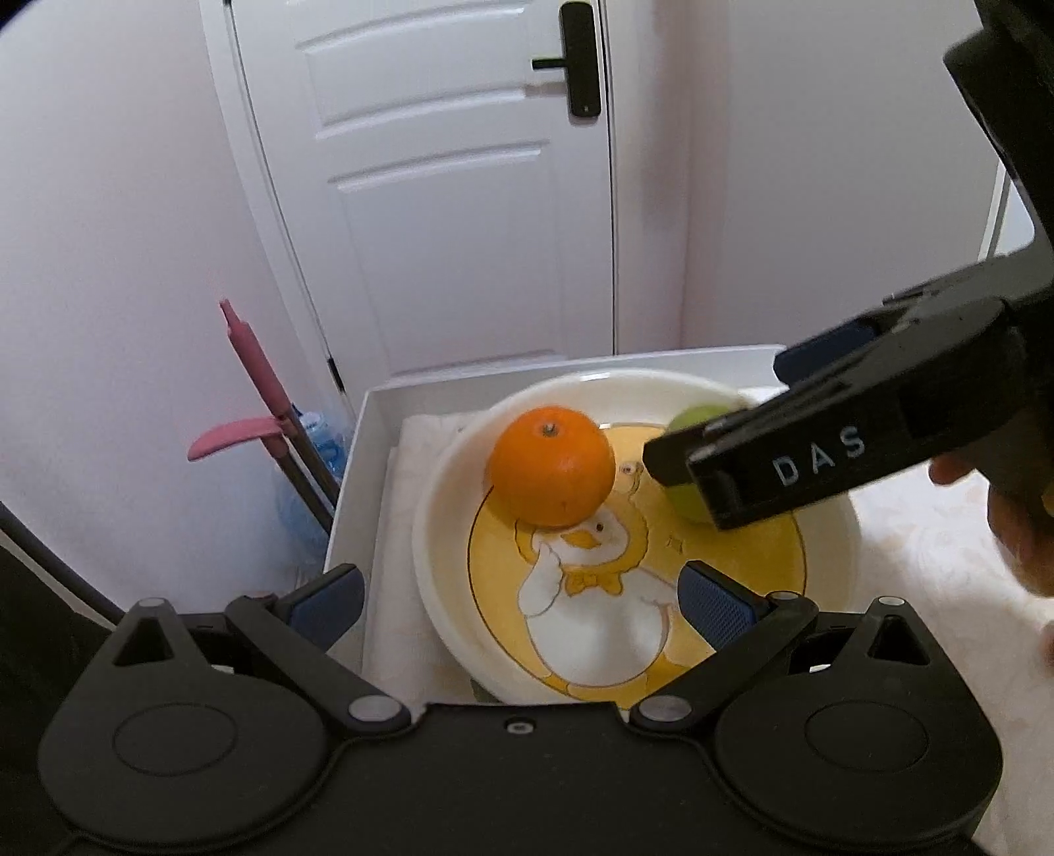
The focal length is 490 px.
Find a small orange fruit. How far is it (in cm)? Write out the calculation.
Position in the image: (551, 461)
Edges: (505, 505), (600, 430)
Apparent span = sqrt((600 - 505)**2 + (505 - 430)**2) = 121 px
Actual span ~ 5.5 cm
Distance from the camera = focal length * actual span / apparent span = 490 * 5.5 / 121 = 22.3 cm
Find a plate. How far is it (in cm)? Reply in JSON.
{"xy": [572, 614], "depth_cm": 20.3}
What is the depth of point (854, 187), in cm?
45.5
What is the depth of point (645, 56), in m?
0.748
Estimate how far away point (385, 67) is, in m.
0.739
